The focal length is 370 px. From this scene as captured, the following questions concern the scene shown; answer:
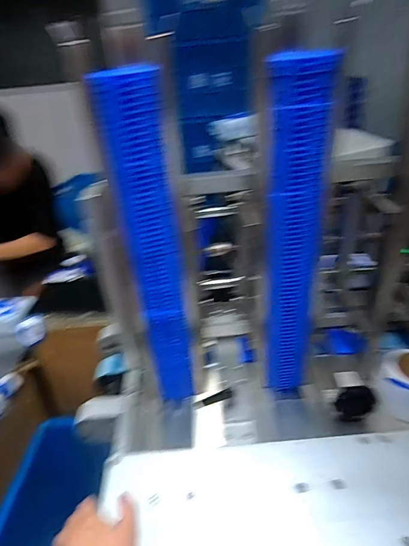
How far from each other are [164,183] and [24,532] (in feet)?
3.489

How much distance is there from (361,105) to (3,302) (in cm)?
171.1

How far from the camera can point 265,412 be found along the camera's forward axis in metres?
0.656

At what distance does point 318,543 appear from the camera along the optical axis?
0.484 meters

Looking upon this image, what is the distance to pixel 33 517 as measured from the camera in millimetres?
1038

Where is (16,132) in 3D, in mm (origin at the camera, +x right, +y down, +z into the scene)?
(-650, -486, 1280)

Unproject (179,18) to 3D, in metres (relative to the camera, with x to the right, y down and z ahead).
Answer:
(-0.155, -1.545, 2.247)

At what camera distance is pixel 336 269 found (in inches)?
28.92

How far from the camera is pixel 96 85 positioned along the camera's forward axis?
406 millimetres

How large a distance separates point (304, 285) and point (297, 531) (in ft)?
1.102

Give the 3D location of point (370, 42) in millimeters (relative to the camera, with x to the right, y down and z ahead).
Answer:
(824, -1142, 1839)

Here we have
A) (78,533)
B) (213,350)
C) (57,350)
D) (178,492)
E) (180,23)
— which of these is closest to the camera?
(78,533)

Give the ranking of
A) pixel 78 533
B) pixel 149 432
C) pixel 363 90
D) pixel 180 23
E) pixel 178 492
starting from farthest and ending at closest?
pixel 180 23, pixel 363 90, pixel 149 432, pixel 178 492, pixel 78 533

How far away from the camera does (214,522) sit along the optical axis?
1.611 feet

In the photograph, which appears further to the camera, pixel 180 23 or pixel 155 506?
pixel 180 23

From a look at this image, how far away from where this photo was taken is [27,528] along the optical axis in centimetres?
101.1

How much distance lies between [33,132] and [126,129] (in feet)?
3.454

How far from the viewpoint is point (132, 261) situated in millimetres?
538

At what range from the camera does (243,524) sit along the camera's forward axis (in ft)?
1.623

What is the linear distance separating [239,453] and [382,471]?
0.203 metres

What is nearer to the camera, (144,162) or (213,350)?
(144,162)

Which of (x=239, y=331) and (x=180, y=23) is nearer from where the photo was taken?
(x=239, y=331)

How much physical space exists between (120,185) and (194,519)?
0.449 metres
